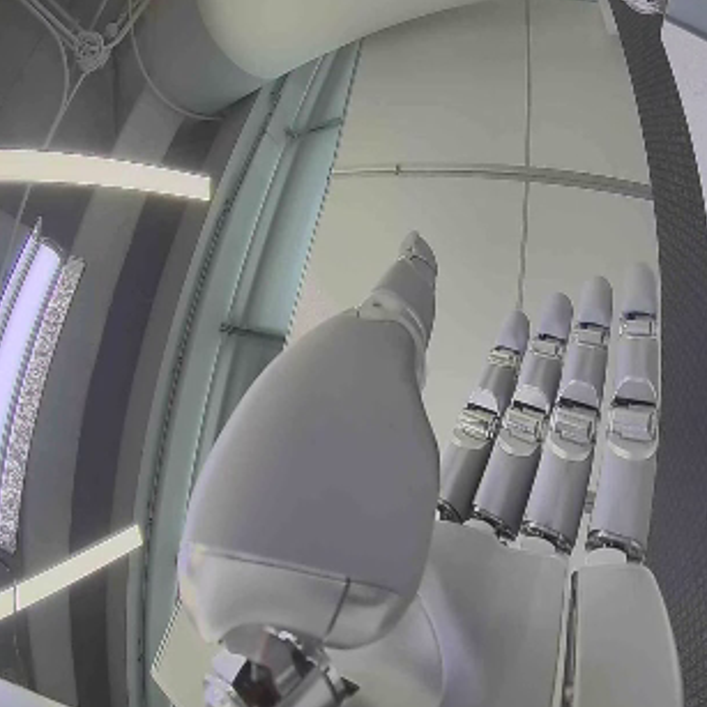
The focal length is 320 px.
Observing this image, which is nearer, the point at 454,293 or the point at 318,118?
the point at 454,293

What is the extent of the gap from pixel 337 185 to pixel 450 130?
55.0 centimetres

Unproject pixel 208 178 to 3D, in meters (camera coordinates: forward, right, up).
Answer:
(1.569, -0.829, 0.762)

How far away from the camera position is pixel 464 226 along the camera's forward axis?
1.05m

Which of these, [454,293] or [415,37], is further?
[415,37]

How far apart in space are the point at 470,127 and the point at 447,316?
66.4 centimetres

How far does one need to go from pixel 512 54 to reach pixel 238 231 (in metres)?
1.76

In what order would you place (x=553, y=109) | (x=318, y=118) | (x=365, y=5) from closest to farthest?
1. (x=553, y=109)
2. (x=365, y=5)
3. (x=318, y=118)

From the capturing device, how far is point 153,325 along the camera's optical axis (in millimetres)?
1688

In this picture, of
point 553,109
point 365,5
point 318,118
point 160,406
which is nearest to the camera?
point 553,109

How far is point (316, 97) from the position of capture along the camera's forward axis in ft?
6.92

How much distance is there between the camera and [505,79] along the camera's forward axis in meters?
1.05

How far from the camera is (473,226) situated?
1036 millimetres

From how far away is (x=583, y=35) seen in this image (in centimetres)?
88.3

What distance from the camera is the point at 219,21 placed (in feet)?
4.03

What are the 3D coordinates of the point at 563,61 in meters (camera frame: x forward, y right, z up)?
(0.923, 0.868, 1.033)

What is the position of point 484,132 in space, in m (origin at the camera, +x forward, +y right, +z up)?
(1.059, 0.506, 0.717)

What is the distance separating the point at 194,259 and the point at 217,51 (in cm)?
97.0

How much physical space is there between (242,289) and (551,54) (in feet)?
6.56

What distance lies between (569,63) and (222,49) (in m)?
1.78

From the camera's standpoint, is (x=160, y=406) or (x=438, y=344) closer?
(x=438, y=344)

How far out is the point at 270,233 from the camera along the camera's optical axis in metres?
1.98

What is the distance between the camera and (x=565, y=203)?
2.860 ft
